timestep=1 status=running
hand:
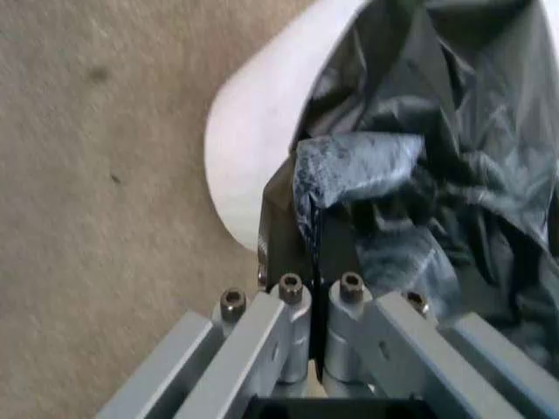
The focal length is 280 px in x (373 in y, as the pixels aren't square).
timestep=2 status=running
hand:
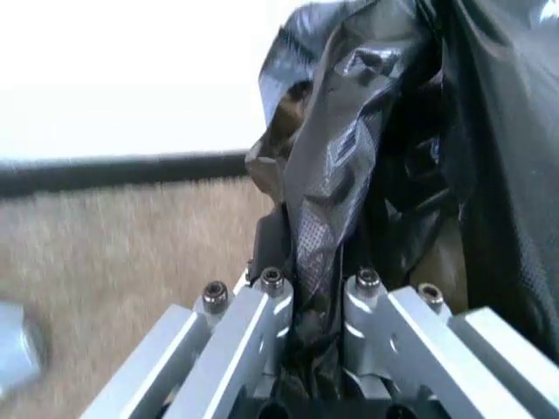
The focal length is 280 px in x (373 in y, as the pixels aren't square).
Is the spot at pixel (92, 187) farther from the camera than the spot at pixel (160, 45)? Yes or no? Yes.
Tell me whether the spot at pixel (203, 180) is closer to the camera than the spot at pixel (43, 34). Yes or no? No.
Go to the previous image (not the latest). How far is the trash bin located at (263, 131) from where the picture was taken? Close to 28.6 centimeters.
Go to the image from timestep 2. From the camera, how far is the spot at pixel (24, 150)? Around 38.4 centimeters.
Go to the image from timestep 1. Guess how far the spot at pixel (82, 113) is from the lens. 28.4 centimeters from the camera.
